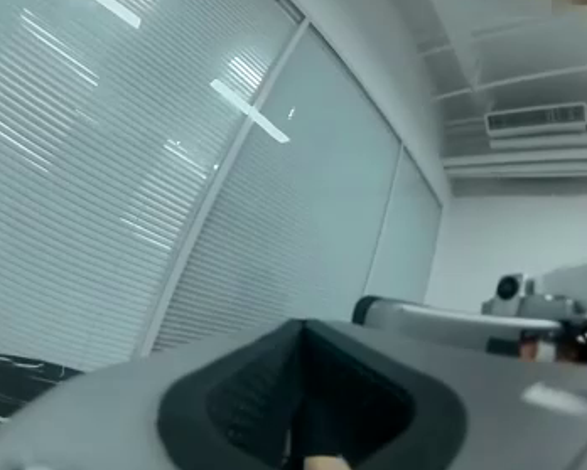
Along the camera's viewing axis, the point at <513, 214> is 242.7 centimetres out.
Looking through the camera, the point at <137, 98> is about 70.8 centimetres away.
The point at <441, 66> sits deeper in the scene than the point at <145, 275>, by 127.9 centimetres.
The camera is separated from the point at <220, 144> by 95.9 centimetres.
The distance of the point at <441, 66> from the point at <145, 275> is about 310.7 centimetres.
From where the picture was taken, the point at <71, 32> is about 49.2 centimetres away.
